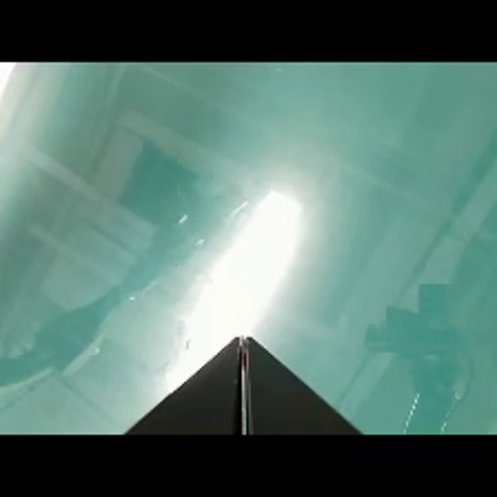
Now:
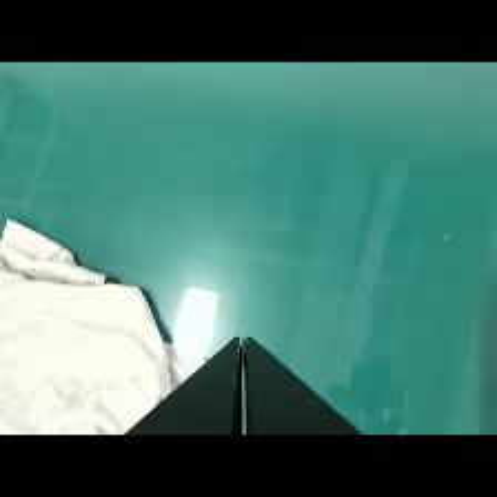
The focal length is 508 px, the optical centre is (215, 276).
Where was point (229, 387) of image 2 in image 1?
on the gripper
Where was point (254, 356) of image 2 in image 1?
on the gripper
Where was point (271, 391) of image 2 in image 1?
on the gripper
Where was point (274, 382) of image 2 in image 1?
on the gripper
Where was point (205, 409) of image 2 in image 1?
on the gripper
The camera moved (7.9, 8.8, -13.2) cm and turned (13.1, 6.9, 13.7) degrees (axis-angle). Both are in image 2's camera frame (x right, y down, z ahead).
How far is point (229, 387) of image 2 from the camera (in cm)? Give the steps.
Same point in image 1: it moves with the camera, so can't triangulate
Estimated depth ≈ 12.6 cm
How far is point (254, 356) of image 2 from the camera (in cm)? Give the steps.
Same point in image 1: it moves with the camera, so can't triangulate
Estimated depth ≈ 15.1 cm
